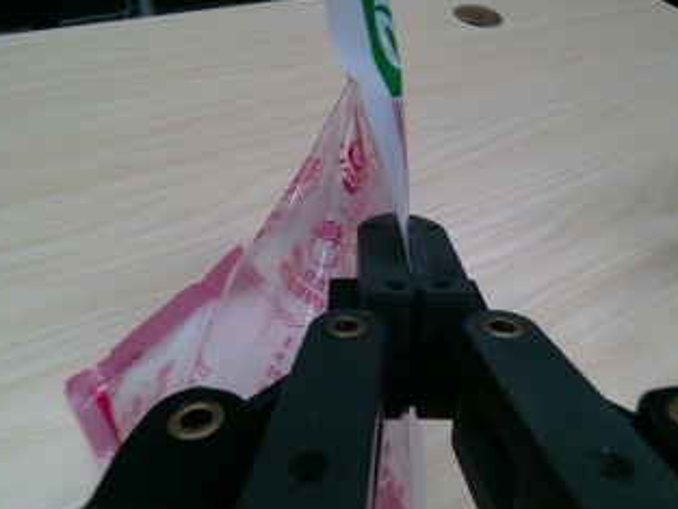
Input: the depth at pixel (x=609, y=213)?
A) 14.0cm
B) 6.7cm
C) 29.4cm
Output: C
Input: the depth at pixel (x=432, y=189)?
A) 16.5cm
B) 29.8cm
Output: B
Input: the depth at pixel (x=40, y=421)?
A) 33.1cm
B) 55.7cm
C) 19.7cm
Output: C
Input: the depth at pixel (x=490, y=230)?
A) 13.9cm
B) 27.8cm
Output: B
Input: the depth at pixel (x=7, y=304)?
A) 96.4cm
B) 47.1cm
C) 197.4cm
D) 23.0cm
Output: D
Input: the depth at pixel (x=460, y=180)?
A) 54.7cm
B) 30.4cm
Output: B
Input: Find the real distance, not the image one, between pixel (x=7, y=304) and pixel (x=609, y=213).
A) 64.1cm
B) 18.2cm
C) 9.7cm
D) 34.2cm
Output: D
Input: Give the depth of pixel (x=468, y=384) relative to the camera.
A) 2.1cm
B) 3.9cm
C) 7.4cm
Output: C
